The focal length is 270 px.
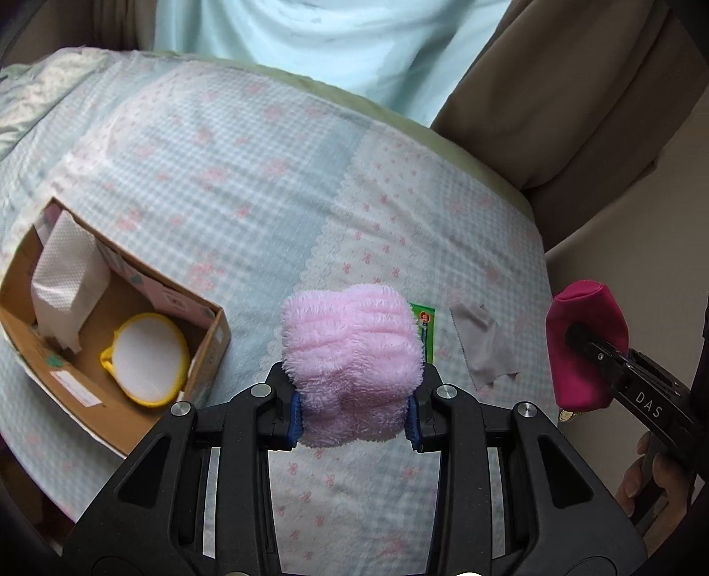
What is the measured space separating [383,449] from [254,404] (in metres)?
0.29

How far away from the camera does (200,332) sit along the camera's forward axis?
281mm

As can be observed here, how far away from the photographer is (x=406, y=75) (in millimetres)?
729

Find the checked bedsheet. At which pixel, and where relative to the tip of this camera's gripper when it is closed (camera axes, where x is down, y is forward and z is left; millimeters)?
[265, 186], offset (-171, 275, 141)

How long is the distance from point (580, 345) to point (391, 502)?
0.966ft

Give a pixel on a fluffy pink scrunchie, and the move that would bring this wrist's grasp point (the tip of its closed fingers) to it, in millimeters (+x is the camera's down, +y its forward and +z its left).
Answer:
[352,359], offset (-8, -48, 1)

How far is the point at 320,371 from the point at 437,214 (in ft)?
1.53

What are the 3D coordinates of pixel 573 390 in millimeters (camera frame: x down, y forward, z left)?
(82, 131, -152)

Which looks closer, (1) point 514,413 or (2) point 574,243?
(1) point 514,413

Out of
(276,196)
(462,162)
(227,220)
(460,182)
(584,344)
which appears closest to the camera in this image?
(584,344)

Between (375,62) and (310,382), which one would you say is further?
(375,62)

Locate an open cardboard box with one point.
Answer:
[92,373]

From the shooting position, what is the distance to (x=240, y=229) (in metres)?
0.36

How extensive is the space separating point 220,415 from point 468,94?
792mm

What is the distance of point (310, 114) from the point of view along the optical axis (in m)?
0.52

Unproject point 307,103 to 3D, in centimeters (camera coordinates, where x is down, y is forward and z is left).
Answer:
(-38.1, 52.8, 10.7)

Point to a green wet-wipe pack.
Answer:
(422, 328)

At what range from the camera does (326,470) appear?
26.2 centimetres

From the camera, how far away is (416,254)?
1.452 ft

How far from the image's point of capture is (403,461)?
0.29 m

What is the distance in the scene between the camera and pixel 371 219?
0.44 metres
